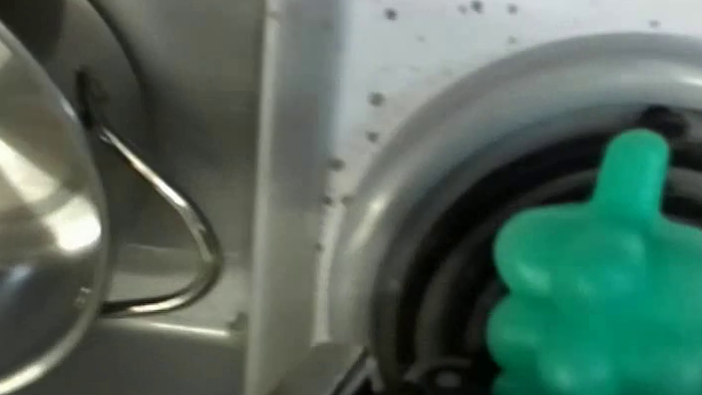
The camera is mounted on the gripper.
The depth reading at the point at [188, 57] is 229 mm.
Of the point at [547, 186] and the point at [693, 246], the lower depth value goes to the point at [693, 246].
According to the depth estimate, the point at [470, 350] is 168 mm from the camera.
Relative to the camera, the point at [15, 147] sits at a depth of 238 mm.
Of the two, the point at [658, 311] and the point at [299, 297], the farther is the point at [299, 297].
